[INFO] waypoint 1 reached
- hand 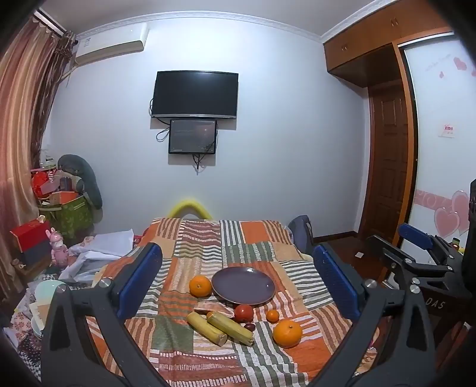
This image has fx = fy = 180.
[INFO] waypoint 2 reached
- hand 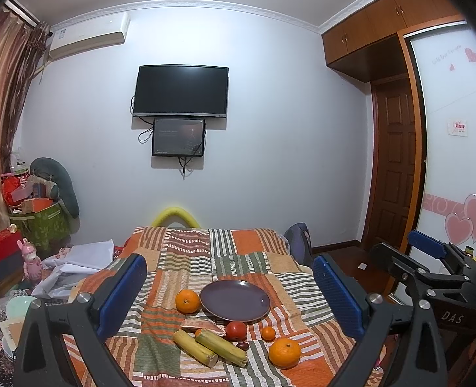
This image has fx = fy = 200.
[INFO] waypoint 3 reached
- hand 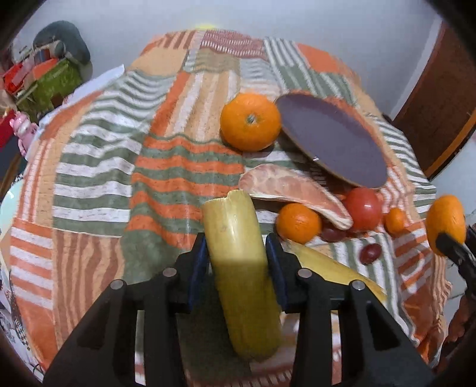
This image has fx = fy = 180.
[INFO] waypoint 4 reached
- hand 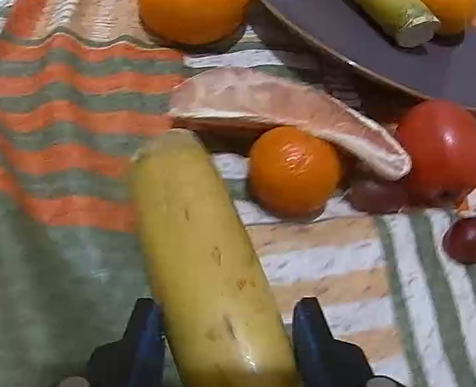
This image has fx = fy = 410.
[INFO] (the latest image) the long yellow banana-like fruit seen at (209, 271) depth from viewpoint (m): 0.11
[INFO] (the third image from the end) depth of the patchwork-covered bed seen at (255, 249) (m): 0.78
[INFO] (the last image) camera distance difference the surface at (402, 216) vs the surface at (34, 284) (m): 0.05
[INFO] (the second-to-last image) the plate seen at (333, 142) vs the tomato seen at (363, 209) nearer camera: tomato
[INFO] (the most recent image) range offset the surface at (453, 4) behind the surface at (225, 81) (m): 0.06
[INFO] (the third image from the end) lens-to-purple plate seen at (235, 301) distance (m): 0.50
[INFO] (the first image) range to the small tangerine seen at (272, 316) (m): 0.37
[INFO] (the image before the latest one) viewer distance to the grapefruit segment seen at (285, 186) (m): 0.15
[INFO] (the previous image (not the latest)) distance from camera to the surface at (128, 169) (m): 0.15
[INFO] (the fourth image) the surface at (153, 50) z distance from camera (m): 0.21
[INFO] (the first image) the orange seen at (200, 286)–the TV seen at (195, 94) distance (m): 1.41
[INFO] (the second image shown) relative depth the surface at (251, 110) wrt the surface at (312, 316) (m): 1.13
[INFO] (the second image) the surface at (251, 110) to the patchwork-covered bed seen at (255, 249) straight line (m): 1.20
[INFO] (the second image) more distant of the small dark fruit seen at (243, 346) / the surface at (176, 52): surface at (176, 52)
